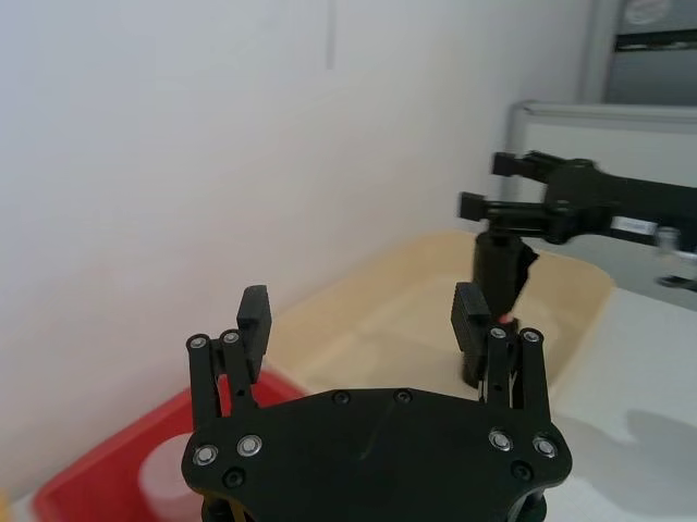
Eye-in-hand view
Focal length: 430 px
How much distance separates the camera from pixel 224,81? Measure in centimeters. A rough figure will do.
About 35 cm.
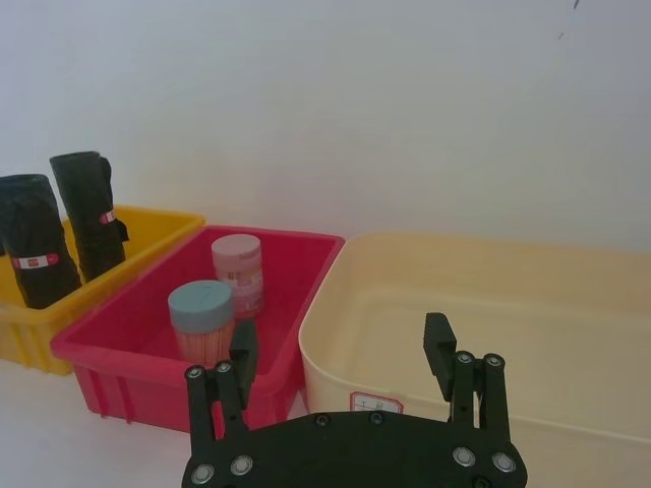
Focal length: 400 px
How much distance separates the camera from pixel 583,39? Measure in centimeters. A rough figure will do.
About 37 cm.
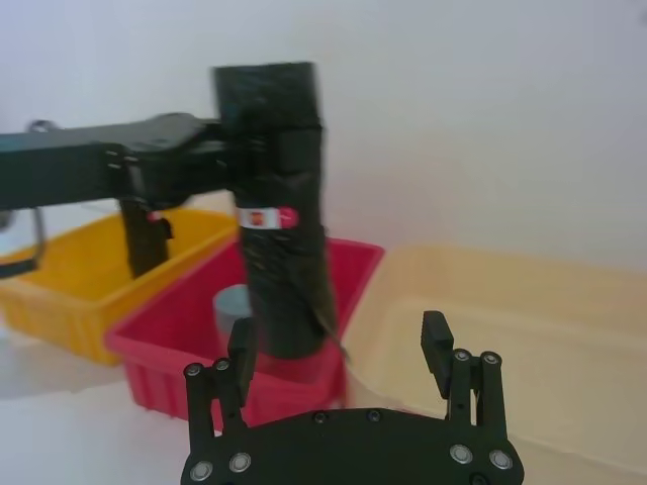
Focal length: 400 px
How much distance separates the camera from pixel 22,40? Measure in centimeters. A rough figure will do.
About 69 cm.
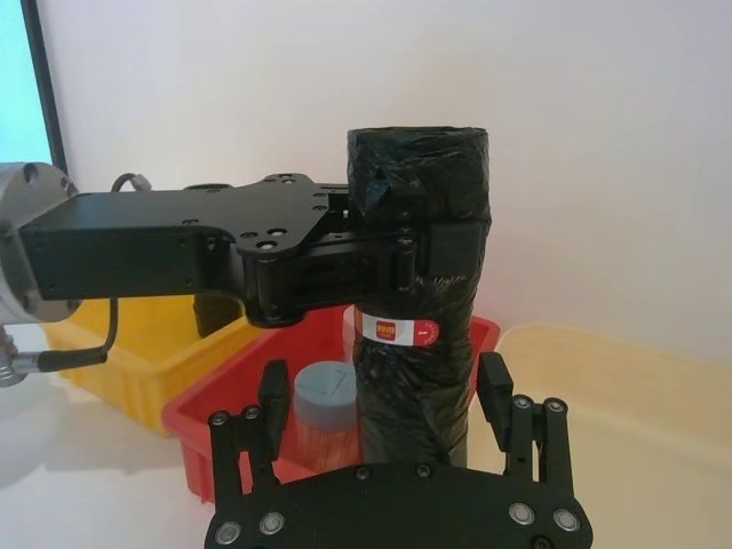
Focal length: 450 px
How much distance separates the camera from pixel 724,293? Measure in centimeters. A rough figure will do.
About 38 cm.
